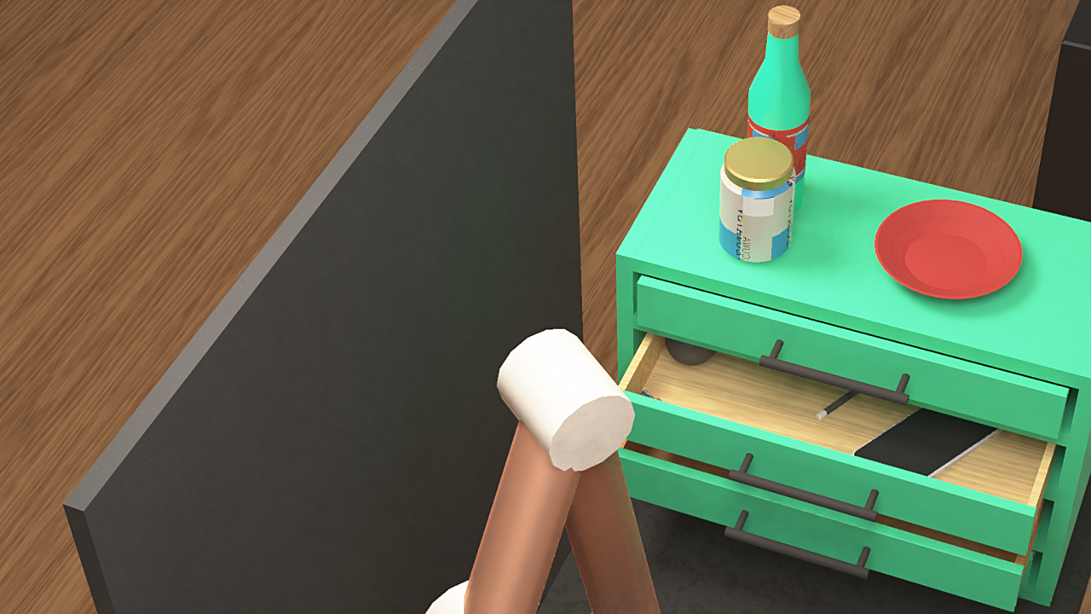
Relative to the camera, the plate at pixel (948, 248) sits at a depth of 1.99 m.
The real-world distance between the jar at pixel (757, 199) and point (178, 86) is approximately 2.62 m.
In camera coordinates, the bottle at pixel (782, 94) has a depth of 1.93 m.
